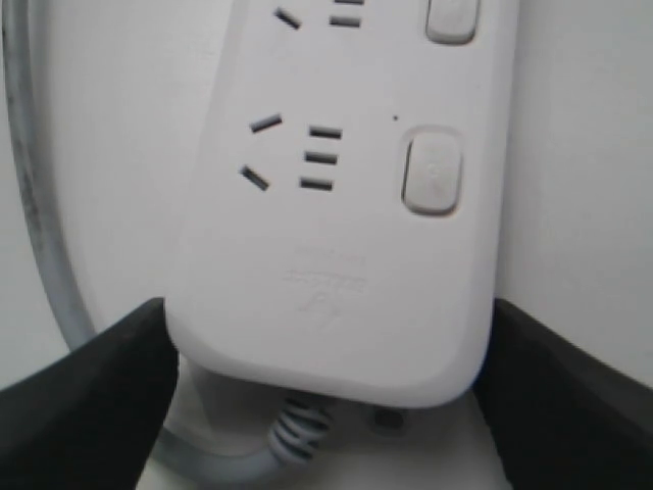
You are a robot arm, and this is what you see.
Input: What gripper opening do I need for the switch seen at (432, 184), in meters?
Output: 0.011m
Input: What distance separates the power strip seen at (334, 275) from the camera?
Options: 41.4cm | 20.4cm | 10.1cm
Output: 10.1cm
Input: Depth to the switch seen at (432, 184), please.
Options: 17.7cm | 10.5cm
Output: 10.5cm
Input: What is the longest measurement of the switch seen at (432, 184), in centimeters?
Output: 1.8cm
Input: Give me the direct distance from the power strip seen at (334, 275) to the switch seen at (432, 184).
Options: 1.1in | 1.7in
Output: 1.1in
